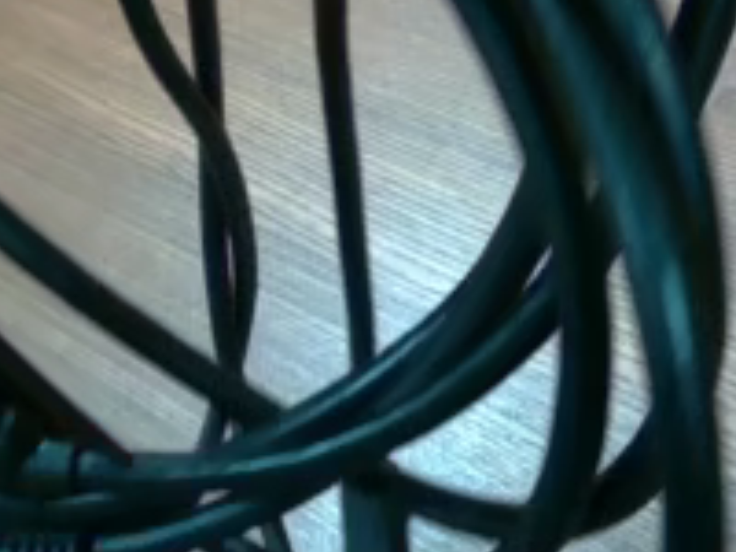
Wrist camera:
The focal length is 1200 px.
For this image, determine the depth of pixel [9, 53].

0.515 m.

Taking pixel [285, 27] as the reference, how far behind it is pixel [53, 16] in depth?

0.069 m.

If I'm looking through this camera, how far away is pixel [90, 163]?

0.447 m.

I'd like to know which is nearer the camera: pixel [31, 149] or pixel [68, 340].

Pixel [68, 340].

What is the distance between the camera and pixel [156, 138]?

0.439 m.

